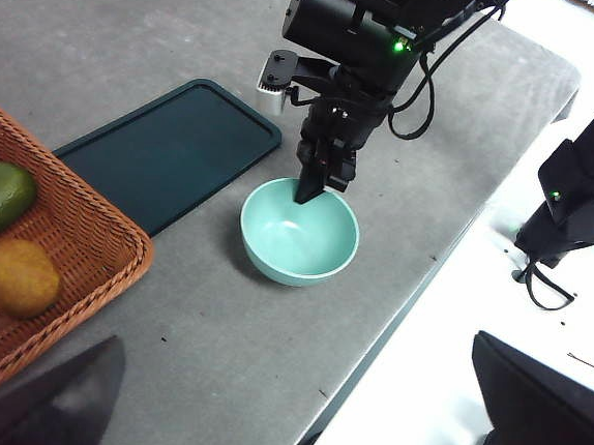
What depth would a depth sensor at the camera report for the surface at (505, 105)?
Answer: 0.776 m.
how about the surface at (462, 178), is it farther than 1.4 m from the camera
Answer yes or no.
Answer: No.
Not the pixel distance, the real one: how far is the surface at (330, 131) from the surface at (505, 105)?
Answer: 0.450 m.
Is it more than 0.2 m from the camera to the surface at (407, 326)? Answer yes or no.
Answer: Yes.
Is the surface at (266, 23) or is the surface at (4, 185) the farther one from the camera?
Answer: The surface at (266, 23).
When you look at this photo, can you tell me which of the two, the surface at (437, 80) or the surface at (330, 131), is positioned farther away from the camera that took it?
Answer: The surface at (437, 80).
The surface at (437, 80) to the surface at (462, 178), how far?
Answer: 0.221 m.
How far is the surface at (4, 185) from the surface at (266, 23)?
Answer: 0.516 m.
